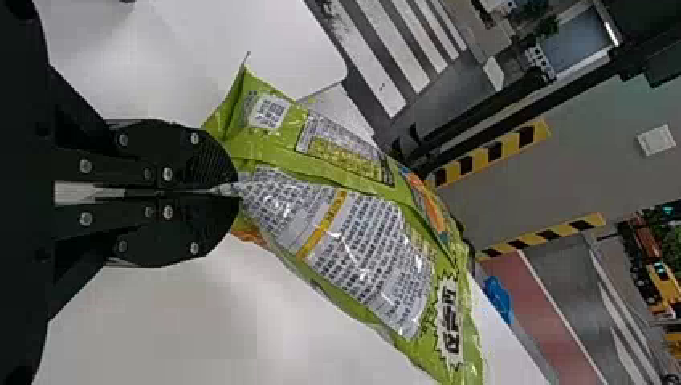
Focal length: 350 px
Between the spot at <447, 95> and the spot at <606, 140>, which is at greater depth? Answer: the spot at <447, 95>
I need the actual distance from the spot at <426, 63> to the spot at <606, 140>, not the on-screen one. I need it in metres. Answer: 2.08 metres
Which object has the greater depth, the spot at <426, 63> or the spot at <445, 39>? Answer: the spot at <445, 39>
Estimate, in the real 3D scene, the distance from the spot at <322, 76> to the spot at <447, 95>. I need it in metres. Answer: 3.45 metres
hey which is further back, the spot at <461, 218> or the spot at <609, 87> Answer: the spot at <461, 218>
